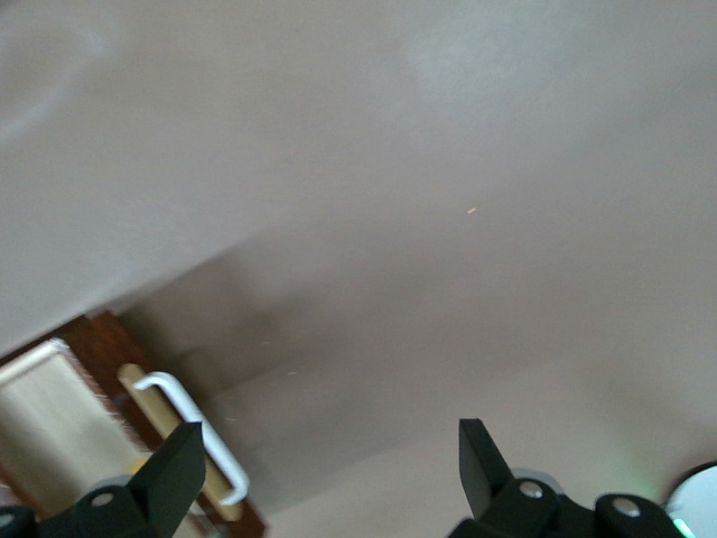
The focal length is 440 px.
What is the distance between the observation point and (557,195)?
0.50 meters

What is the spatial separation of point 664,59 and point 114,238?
0.67 metres

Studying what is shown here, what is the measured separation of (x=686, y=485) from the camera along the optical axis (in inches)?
22.88

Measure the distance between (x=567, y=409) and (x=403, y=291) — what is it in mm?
277

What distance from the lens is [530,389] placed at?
0.57 m

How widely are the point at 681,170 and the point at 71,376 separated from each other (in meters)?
0.72

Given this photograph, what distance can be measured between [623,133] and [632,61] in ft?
0.24

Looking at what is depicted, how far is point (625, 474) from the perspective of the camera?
60.2 cm

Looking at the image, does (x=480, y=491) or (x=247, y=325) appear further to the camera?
(x=247, y=325)

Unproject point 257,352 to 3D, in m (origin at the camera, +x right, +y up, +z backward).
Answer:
(-0.141, -0.111, -0.588)

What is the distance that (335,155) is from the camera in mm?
508

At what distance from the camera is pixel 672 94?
463 millimetres

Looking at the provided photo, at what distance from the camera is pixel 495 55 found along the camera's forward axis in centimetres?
46.6

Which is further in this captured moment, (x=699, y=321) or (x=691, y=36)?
(x=699, y=321)

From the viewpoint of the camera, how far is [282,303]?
0.56 m

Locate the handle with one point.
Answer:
(206, 429)

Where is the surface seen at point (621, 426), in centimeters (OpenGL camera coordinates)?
(35.1, -21.1, -58.1)

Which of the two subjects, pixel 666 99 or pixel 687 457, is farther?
pixel 687 457
